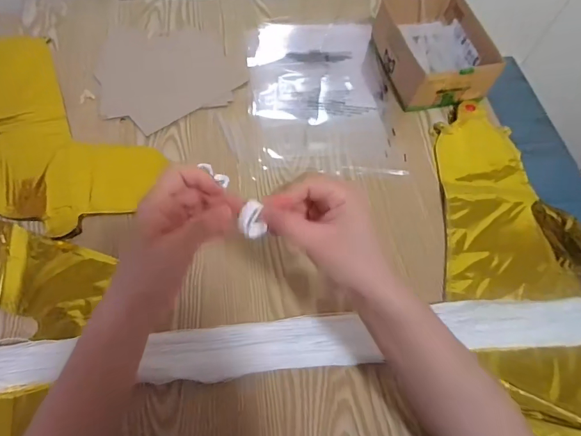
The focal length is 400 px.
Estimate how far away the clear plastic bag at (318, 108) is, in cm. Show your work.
Edge pixels: (259, 28), (406, 174)
True size ≈ 31.8 cm
Size in the image = √((406 - 259)² + (174 - 28)²) = 207 px
Distance from the camera = focal length · true size / size in the image = 400 · 31.8 / 207 = 61.4 cm
